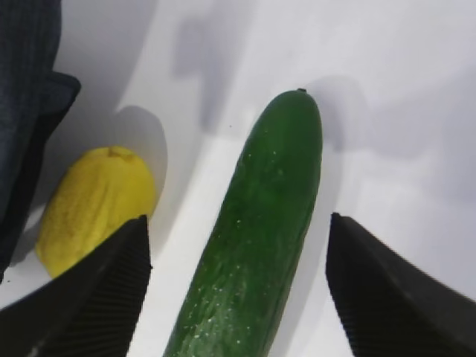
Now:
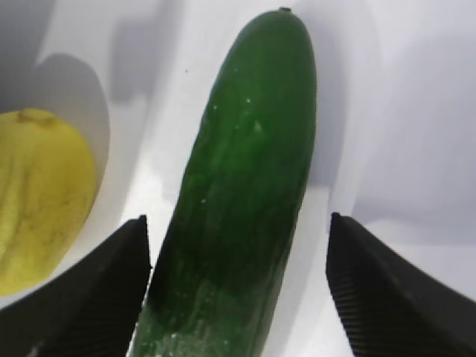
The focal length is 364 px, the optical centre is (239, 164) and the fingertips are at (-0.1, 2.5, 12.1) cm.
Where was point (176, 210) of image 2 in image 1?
[216, 226]
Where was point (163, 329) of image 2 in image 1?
[202, 316]
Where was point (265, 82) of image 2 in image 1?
[286, 141]
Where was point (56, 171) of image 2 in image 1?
[132, 194]
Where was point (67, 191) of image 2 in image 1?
[136, 209]
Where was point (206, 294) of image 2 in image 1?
[237, 289]
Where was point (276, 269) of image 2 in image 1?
[287, 277]
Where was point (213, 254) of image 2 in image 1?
[244, 257]
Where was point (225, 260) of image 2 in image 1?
[253, 262]
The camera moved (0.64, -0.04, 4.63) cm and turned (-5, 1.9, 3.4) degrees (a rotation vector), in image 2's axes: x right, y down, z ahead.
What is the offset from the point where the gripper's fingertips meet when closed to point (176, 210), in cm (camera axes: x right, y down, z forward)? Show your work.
In image 1: (216, 226)
Lens distortion: small
Corrected for the turn = (216, 226) rotated by (5, -1.9, -3.4) degrees = (207, 195)
Parallax in x = 207 - 176 = 31 px
Pixels from centre = 207 - 239 = -32 px
Depth = (focal length * move right - pixels from centre * move ahead) / parallax = (364 * 0.64 - (-32) * 4.63) / 31 = (232.96 - (-148.16)) / 31 = 381.12 / 31 = 12.3 cm
Right of the camera = (x - centre x) * depth / focal length = (176 - 239) * 12.3 / 364 = -2.1 cm
Down from the camera = (y - centre y) * depth / focal length = (210 - 164) * 12.3 / 364 = 1.6 cm
Offset = (right, down, depth) - fingertips = (-2.1, 1.6, 12.3) - (-0.1, 2.5, 12.1) = (-2.0, -0.9, 0.2) cm
Between the fingers? maybe
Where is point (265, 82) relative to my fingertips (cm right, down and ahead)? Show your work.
In image 1: (286, 141)
Lens distortion: small
Corrected for the turn = (286, 141) rotated by (5, -1.9, -3.4) degrees = (272, 107)
Parallax in y = 107 - 82 = 25 px
Pixels from centre = 107 - 164 = -57 px
Depth = (focal length * move down - pixels from centre * move ahead) / parallax = (364 * (-0.04) - (-57) * 4.63) / 25 = (-14.56 - (-263.91)) / 25 = 249.35 / 25 = 10.0 cm
Right of the camera = (x - centre x) * depth / focal length = (265 - 239) * 10.0 / 364 = 0.7 cm
Down from the camera = (y - centre y) * depth / focal length = (82 - 164) * 10.0 / 364 = -2.3 cm
Offset = (right, down, depth) - fingertips = (0.7, -2.3, 10.0) - (-0.1, 2.5, 12.1) = (0.8, -4.8, -2.1) cm
Between the fingers? no
